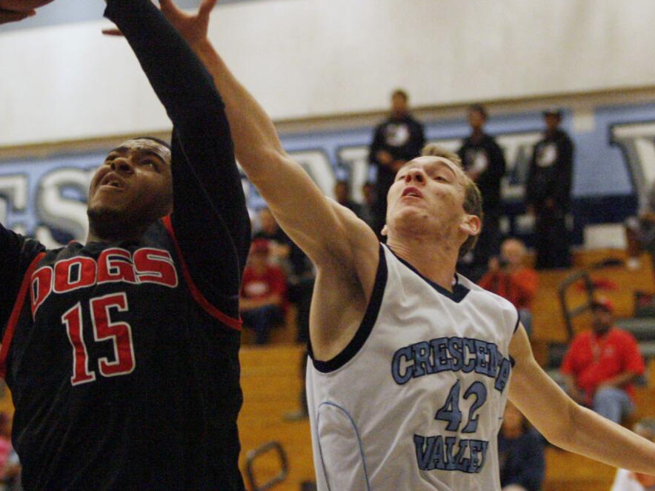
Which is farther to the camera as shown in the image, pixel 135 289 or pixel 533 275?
pixel 533 275

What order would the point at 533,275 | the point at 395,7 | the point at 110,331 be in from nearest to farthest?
the point at 110,331 → the point at 533,275 → the point at 395,7

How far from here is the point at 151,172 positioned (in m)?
3.47

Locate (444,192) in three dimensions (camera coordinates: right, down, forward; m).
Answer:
(0.39, -0.18, 4.22)

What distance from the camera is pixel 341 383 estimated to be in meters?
3.84

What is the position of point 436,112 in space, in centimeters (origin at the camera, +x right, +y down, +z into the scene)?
(141, -172, 1602)

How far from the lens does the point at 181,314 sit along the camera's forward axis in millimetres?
3221

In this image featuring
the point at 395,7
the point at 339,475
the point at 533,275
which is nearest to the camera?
the point at 339,475

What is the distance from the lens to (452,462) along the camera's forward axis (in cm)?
381

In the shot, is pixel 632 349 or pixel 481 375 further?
pixel 632 349

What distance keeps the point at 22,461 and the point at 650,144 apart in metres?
12.8

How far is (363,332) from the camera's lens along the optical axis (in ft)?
12.6

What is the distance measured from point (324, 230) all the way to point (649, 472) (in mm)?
1535

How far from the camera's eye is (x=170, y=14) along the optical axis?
3.31m

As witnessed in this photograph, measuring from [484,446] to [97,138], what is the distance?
47.4 ft

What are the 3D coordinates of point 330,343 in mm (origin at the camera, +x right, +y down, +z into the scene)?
(8, 305, 3875)

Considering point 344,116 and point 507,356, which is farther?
point 344,116

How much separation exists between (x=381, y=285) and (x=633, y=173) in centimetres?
1171

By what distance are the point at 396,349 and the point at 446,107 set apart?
12363 mm

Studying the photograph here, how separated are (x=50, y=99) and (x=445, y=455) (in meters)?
15.1

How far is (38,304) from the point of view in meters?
3.26

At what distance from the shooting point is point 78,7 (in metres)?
18.0

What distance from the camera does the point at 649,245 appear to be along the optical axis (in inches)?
524
